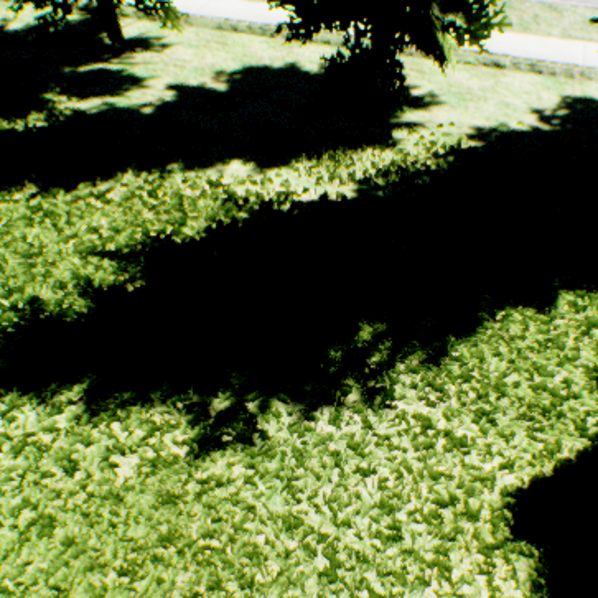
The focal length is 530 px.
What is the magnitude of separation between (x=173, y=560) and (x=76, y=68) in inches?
404

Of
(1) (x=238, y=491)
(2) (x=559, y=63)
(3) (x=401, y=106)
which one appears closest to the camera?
(1) (x=238, y=491)

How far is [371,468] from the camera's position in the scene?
3.63m

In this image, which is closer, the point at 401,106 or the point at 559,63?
the point at 401,106

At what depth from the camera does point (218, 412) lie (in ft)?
13.3

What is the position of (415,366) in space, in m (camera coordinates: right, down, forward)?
(0.99, 0.58, 4.32)

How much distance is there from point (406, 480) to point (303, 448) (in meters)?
0.75

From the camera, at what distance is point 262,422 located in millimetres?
3959

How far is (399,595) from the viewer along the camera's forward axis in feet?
9.48

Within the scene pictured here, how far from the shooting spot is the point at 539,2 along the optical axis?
12.3 m

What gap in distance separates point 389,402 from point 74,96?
8.55 m

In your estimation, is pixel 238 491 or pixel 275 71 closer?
pixel 238 491

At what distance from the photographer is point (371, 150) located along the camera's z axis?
27.2 ft

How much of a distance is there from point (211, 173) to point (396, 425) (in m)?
4.95

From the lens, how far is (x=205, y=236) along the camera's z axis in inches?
241

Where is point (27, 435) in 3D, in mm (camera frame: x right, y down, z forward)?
(-1959, 1014, 3886)

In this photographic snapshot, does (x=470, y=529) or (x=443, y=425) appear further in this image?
(x=443, y=425)

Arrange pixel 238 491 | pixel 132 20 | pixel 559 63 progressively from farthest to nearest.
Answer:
pixel 132 20, pixel 559 63, pixel 238 491

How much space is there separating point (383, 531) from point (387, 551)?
0.12m

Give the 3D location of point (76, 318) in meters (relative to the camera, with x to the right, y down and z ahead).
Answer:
(-2.00, 0.22, 4.99)

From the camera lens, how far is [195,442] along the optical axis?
12.6 feet

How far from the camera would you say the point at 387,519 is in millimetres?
3211

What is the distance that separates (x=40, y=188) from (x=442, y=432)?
5.82 metres
